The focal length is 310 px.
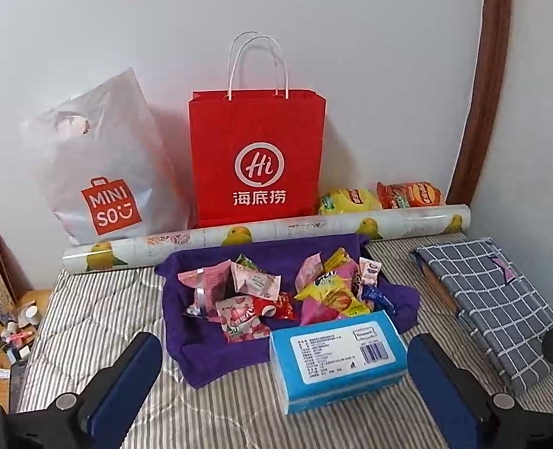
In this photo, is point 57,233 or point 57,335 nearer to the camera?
point 57,335

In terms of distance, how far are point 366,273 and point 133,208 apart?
400 mm

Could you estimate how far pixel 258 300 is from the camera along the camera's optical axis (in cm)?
42.6

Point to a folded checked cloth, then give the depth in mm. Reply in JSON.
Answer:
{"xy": [487, 302], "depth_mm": 438}

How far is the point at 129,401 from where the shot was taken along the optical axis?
0.077m

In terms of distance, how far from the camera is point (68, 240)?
634 mm

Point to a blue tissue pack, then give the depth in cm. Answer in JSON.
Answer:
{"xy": [338, 360], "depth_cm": 31.9}

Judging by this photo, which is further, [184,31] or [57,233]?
[57,233]

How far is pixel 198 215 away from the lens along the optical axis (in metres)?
0.623

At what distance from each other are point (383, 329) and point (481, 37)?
0.761 m

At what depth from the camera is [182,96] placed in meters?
0.543

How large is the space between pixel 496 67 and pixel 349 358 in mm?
771

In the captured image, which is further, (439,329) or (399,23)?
(399,23)

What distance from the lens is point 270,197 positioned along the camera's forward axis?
0.574 m

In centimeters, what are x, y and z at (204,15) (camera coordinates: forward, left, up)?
(46.5, 13.3, 38.5)

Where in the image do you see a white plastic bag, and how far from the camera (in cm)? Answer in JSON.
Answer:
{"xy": [103, 166], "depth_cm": 43.1}

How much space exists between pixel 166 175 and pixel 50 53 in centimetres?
36.7

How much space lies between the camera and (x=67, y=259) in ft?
1.523

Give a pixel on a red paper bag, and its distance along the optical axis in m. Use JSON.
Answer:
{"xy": [257, 155], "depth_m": 0.522}

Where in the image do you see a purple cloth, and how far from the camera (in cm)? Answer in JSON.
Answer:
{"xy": [199, 353], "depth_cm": 34.7}

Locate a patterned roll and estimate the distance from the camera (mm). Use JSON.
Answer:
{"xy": [270, 234], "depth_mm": 545}

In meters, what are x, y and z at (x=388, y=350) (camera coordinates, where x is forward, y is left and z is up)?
(0.330, -0.133, -0.148)

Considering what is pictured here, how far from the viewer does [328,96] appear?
0.607 m
